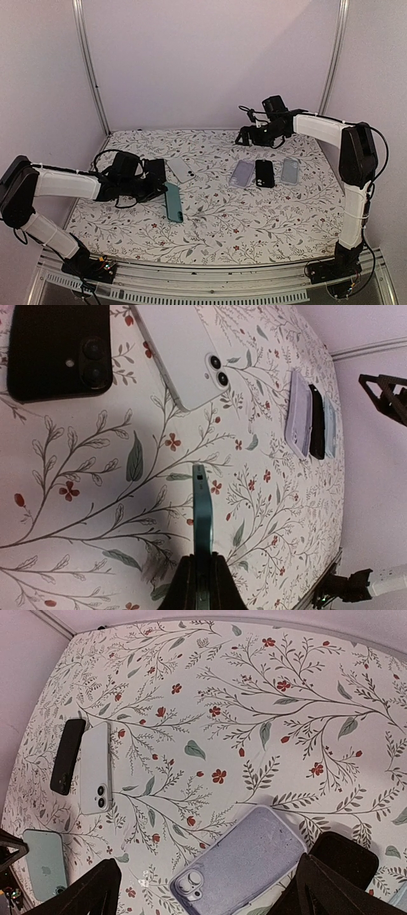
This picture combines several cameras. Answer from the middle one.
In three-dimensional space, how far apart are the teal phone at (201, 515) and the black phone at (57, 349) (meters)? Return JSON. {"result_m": 0.129}
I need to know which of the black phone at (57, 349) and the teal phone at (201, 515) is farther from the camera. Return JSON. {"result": "black phone"}
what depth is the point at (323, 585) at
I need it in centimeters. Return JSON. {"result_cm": 45.8}
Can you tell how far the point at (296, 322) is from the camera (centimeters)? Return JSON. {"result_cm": 41.3}
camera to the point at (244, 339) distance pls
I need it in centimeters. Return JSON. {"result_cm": 25.1}
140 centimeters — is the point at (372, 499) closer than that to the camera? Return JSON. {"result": true}
